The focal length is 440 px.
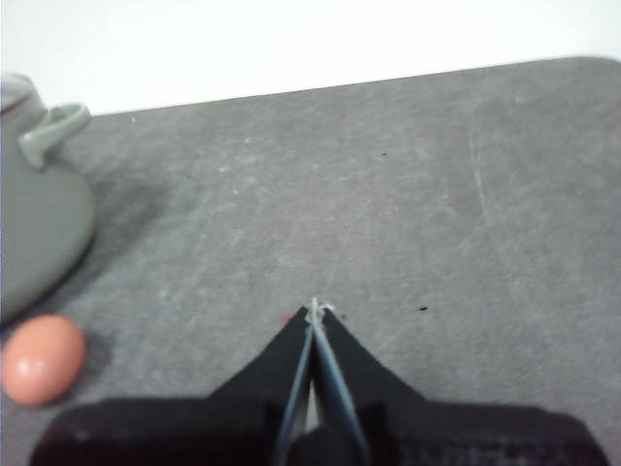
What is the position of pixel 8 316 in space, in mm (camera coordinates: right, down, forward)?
(-218, 60, 308)

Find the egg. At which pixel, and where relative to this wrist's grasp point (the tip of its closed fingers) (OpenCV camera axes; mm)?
[43, 359], offset (-157, 47, 116)

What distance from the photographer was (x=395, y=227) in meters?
0.364

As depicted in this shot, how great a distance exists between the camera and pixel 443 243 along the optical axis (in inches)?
13.31

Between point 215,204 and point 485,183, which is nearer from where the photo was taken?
point 485,183

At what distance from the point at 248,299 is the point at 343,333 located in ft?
0.703

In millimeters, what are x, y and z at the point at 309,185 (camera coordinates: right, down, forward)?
(-9, -47, 444)

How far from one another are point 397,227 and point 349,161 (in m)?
0.139

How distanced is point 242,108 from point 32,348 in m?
0.499

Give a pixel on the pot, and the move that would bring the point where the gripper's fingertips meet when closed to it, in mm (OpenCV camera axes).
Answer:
(33,223), offset (-199, -31, 174)

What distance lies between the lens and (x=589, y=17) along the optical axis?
65.9 cm

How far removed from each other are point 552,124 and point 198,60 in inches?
20.50

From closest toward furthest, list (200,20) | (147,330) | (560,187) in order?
1. (147,330)
2. (560,187)
3. (200,20)

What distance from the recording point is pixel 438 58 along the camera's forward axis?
69.6 centimetres

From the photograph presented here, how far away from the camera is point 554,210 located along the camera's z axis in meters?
0.354

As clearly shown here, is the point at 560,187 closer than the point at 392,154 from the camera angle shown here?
Yes

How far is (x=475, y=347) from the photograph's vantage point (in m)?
0.255

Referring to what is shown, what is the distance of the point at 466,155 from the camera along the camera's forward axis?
0.452 metres

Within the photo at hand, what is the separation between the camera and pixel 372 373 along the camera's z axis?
0.089 metres
